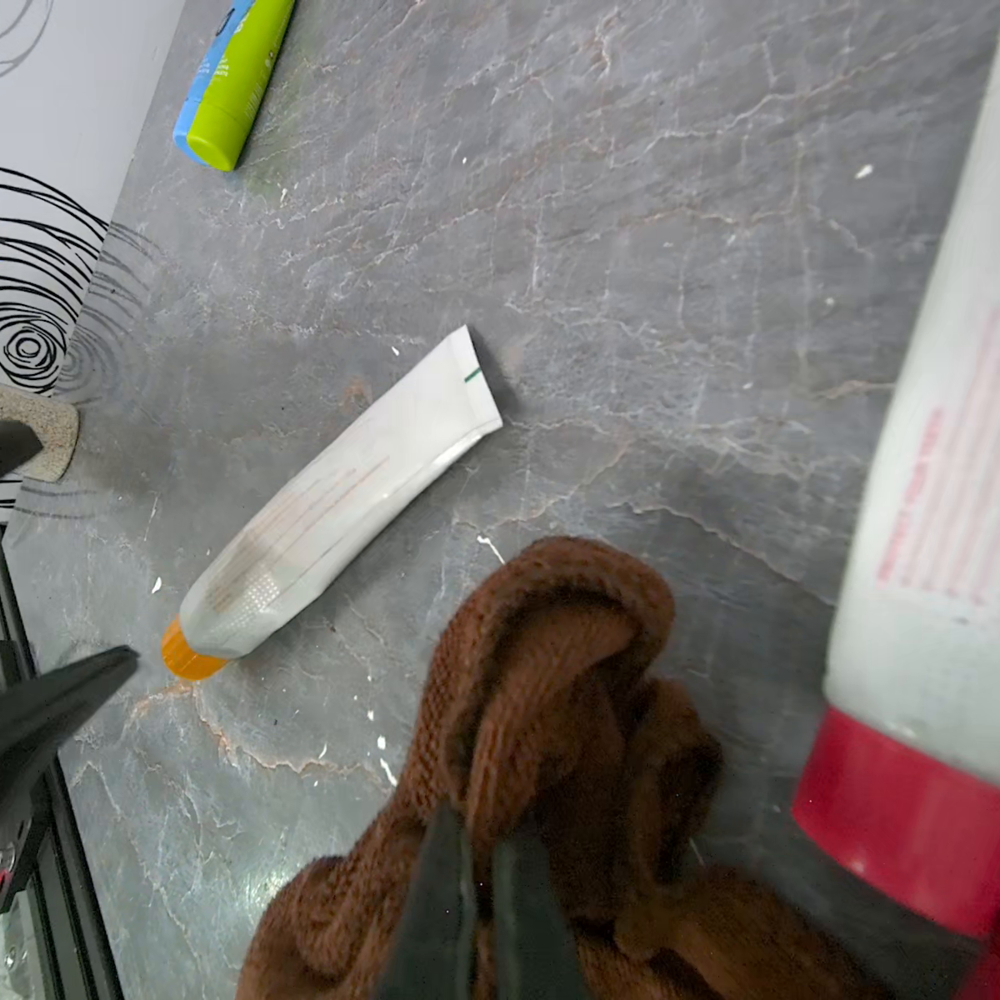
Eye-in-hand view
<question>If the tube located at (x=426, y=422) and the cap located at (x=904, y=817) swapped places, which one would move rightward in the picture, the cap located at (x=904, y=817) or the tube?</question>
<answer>the tube</answer>
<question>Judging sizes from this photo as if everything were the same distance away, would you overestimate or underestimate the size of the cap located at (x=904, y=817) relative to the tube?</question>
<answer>overestimate</answer>
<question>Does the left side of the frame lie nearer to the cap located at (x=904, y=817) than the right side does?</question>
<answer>no</answer>
